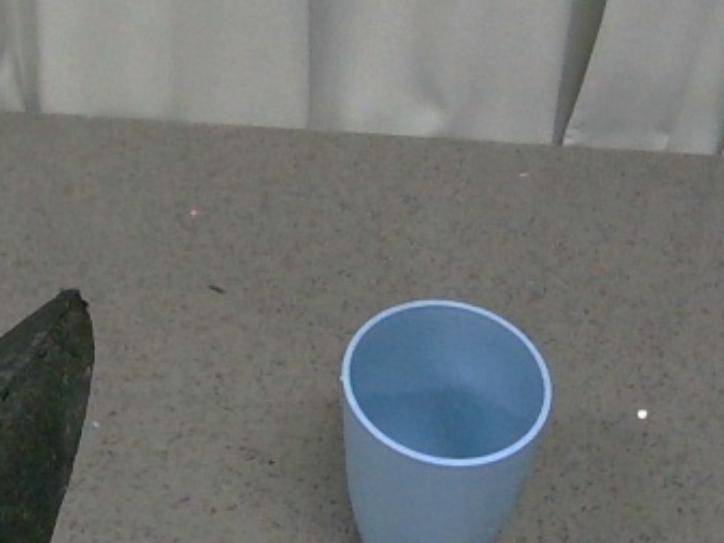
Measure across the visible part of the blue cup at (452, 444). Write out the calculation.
Physical size ≈ 7.0 cm
Edges: (346, 444), (533, 444)
Size in the image = 533 − 346 = 187 px
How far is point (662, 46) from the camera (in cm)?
61.5
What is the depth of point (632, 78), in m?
0.630
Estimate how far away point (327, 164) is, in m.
0.632
